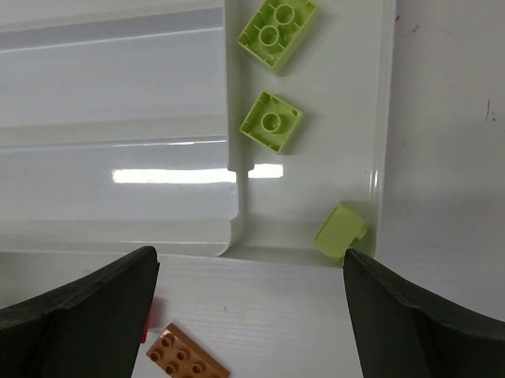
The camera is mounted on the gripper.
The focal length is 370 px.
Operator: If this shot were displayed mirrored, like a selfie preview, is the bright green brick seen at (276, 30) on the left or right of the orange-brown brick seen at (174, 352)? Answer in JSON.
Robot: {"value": "left"}
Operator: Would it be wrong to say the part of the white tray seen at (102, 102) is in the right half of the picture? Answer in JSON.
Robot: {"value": "yes"}
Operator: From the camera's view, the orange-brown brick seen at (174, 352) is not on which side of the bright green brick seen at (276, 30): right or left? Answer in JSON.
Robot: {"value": "right"}
